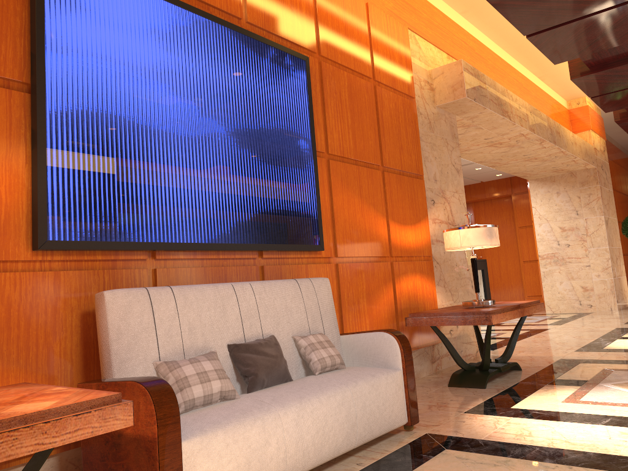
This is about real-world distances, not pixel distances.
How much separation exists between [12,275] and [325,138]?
2503 mm

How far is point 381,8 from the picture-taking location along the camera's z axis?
5257 millimetres

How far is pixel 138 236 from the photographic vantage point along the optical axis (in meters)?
2.72

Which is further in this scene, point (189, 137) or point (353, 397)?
point (189, 137)

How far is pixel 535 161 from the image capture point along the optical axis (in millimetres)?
9442

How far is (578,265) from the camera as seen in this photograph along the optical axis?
34.9ft

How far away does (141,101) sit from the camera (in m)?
2.85

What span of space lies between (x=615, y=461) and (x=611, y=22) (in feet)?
15.1

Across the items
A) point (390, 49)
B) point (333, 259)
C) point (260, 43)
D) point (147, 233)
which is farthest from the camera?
point (390, 49)

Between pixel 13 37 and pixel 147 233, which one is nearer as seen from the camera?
pixel 13 37

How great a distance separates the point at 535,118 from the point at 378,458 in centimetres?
625

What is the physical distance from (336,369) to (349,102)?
2302 mm

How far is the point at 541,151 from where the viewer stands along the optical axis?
8706 mm

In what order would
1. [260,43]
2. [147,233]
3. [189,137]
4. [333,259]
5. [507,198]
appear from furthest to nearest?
[507,198], [333,259], [260,43], [189,137], [147,233]

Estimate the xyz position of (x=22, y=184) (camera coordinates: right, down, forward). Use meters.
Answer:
(-1.27, -0.13, 2.37)

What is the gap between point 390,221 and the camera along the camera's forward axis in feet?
15.6

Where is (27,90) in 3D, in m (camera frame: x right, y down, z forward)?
(-1.30, -0.56, 2.47)

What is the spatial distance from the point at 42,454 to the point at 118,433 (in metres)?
0.49

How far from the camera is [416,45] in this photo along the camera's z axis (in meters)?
5.81

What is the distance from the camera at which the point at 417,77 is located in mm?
5704

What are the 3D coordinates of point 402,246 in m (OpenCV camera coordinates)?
(0.79, 0.29, 4.86)

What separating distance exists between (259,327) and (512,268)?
1138cm

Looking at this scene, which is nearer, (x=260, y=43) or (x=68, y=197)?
(x=68, y=197)
